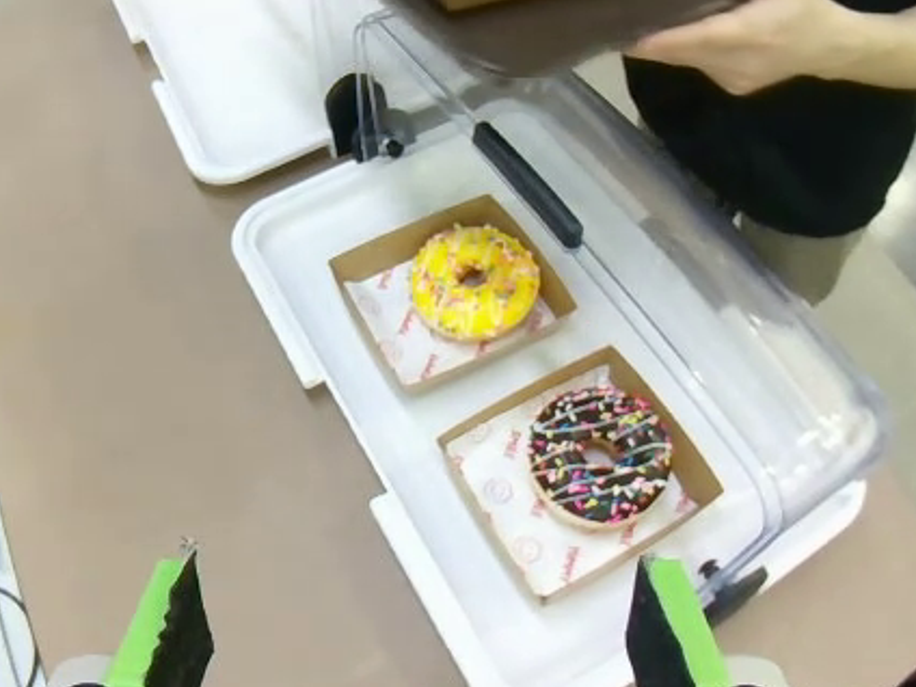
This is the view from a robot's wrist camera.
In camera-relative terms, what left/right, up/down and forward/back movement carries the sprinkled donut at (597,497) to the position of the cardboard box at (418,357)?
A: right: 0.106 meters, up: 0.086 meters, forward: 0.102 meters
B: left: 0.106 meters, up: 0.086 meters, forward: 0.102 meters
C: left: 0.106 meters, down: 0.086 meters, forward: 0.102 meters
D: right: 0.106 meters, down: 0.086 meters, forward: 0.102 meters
B
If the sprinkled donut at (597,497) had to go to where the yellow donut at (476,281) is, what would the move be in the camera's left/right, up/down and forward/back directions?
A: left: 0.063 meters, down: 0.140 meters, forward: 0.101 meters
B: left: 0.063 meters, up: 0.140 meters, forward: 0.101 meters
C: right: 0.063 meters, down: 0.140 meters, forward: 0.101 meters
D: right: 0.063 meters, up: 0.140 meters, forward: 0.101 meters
B
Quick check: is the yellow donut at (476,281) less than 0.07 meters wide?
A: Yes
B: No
B
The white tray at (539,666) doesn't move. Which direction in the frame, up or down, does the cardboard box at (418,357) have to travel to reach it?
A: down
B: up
A
